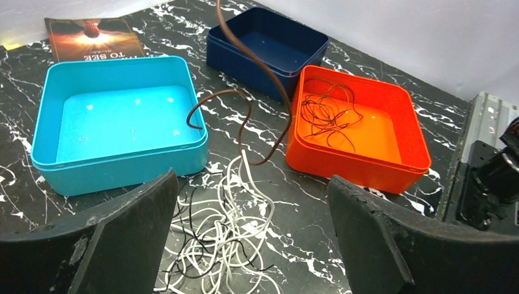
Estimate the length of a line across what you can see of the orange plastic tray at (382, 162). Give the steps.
True size ≈ 18.7 cm
Edges: (294, 115), (426, 145)
Size in the image = sqrt((426 - 294)^2 + (145 - 115)^2) = 135 px
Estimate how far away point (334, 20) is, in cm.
68.1
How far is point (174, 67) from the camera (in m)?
0.420
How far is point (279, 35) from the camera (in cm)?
59.0
